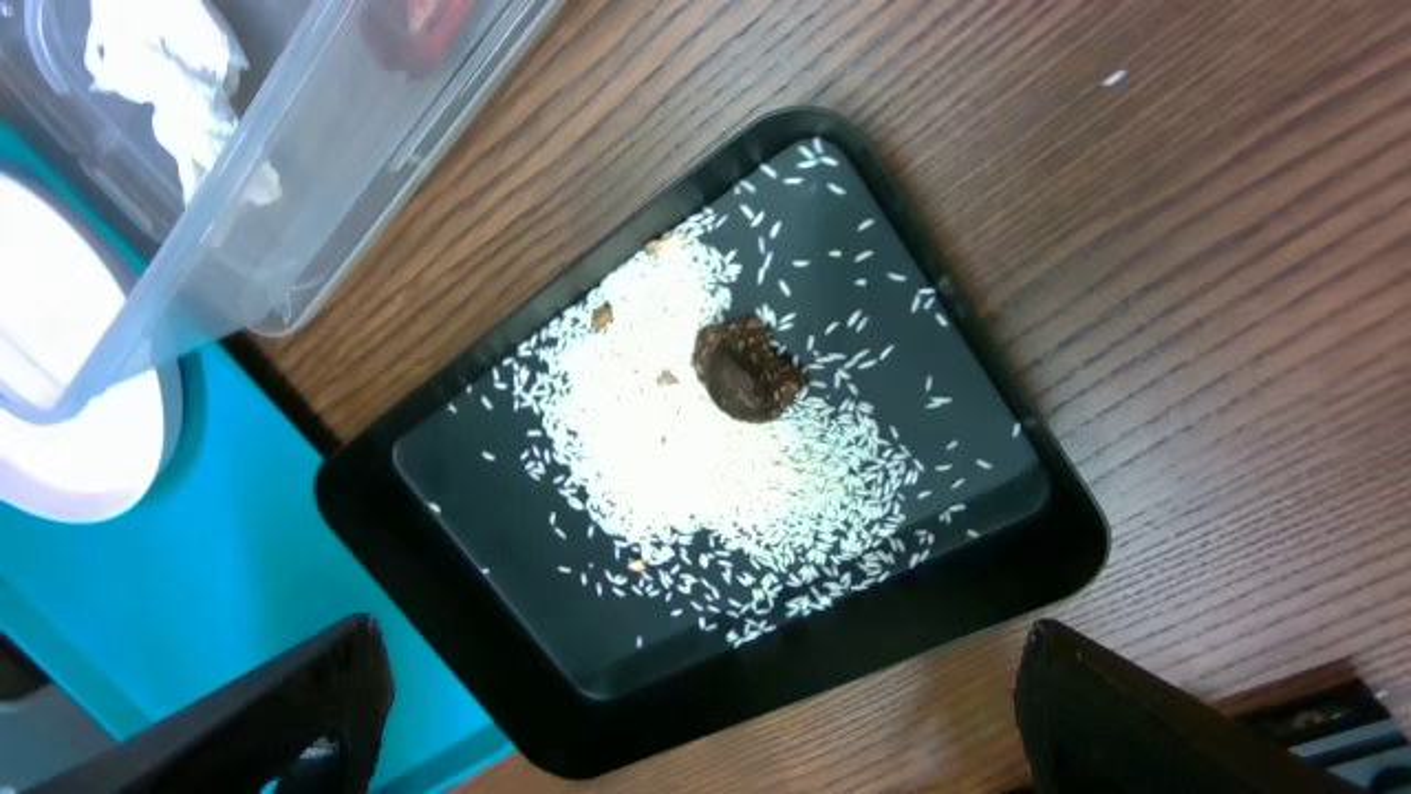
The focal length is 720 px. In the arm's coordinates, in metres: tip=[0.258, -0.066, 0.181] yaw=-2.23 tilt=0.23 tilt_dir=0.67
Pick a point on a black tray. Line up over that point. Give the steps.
Black tray: at (596, 695)
Spot straight below the gripper: (814, 309)
Error right in the image ≈ -0.097 m
Error up in the image ≈ -0.207 m
Image right, in the arm's axes = (cos(yaw), sin(yaw)) = (cos(-2.23), sin(-2.23)) = (-0.612, -0.790)
Image up, in the arm's axes = (-sin(yaw), cos(yaw)) = (0.790, -0.612)
Move = error right × image right + error up × image up = -0.097 × (-0.612, -0.790) + (-0.207) × (0.790, -0.612) = (-0.104, 0.203) m
New position = tip + move = (0.258, -0.066) + (-0.104, 0.203) = (0.154, 0.137) m
Distance to move = √((-0.104)² + 0.203²) = 0.228 m
Lined up to begin with (within 0.02 m)? 0.228 ≥ 0.02, so no
